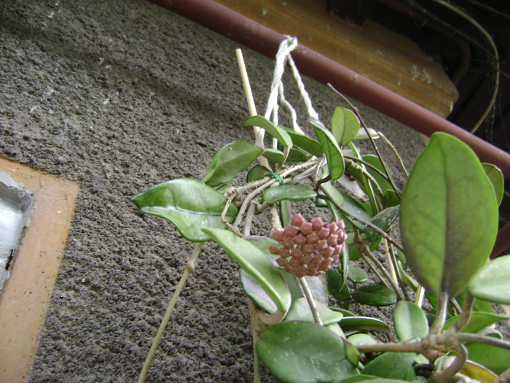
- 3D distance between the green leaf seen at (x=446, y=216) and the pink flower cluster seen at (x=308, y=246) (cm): 10
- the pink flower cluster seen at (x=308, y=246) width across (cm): 6
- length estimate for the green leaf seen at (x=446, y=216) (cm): 11
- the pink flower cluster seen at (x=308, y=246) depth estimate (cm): 39
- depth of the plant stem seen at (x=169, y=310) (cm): 42
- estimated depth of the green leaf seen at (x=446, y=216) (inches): 15
